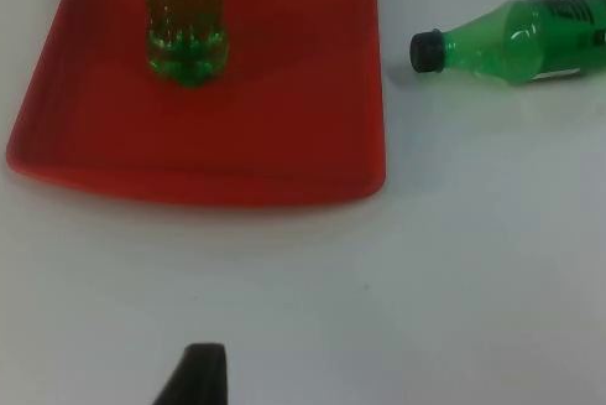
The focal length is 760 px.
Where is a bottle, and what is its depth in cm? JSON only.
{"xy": [536, 39], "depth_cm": 54.1}
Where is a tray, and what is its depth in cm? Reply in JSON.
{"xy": [286, 131], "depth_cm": 54.1}
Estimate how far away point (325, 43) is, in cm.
60.4
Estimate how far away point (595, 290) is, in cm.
46.6
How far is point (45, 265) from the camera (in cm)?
46.6
